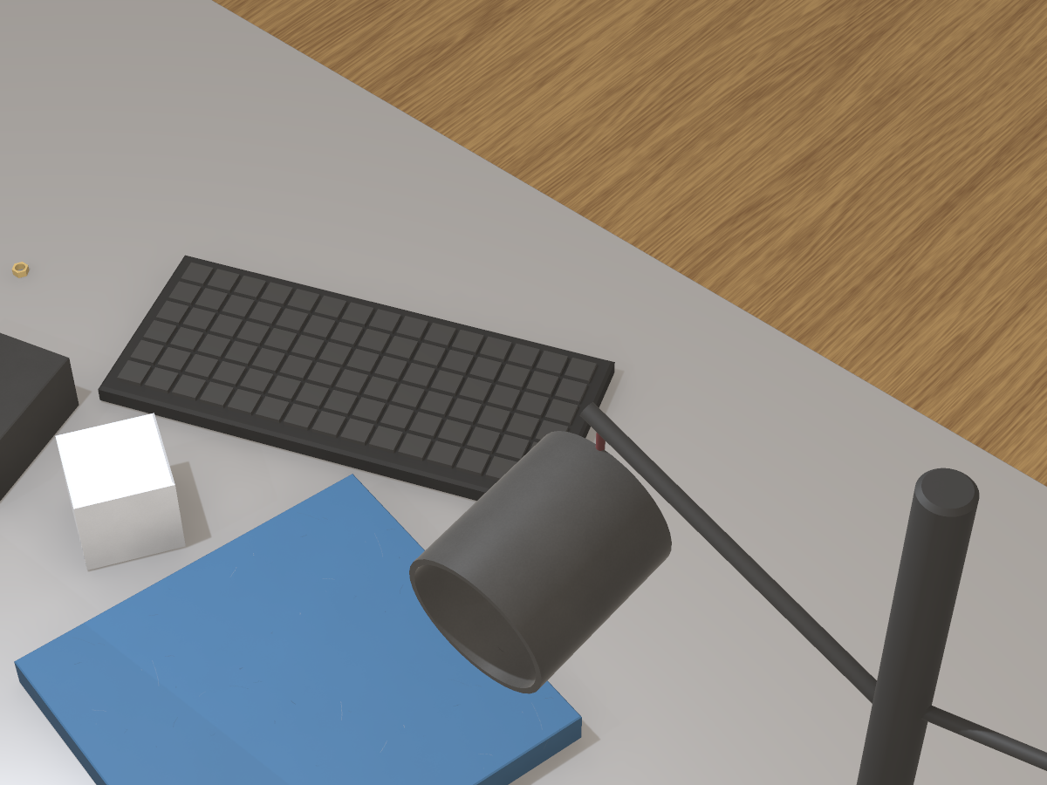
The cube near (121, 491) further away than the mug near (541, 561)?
yes
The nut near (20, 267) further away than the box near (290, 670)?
yes
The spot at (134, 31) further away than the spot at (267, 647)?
yes
